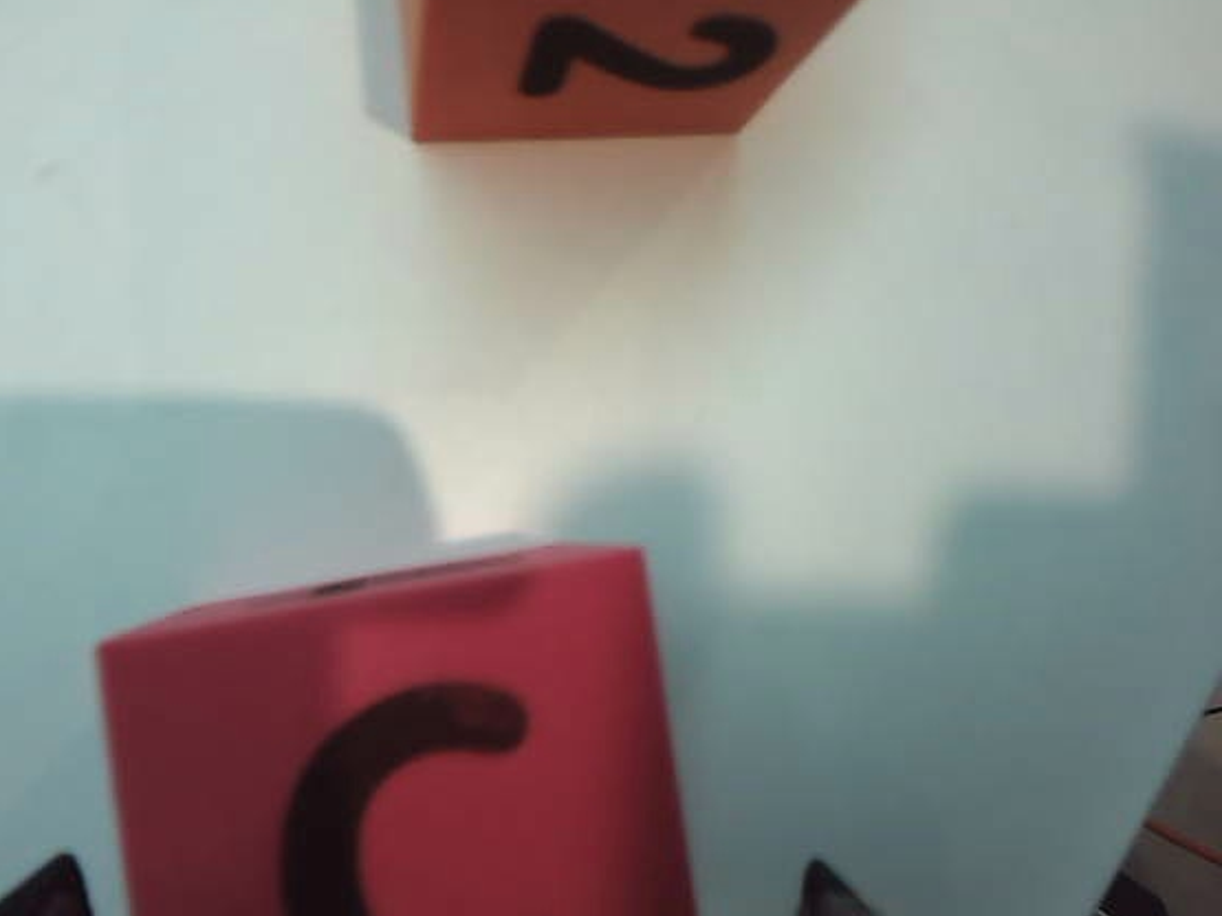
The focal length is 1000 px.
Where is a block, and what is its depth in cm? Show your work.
Location: (397, 800)
Opposite edges: (125, 857), (672, 777)
Span in pixels = √((672 − 125)² + (857 − 777)²) = 553 px
Physical span ≈ 5.0 cm
Distance from the camera = focal length × physical span ÷ span in pixels = 1000 × 5.0 ÷ 553 = 9.0 cm
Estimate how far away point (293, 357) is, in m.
0.141
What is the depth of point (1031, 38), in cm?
16.2
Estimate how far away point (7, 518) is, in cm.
13.4
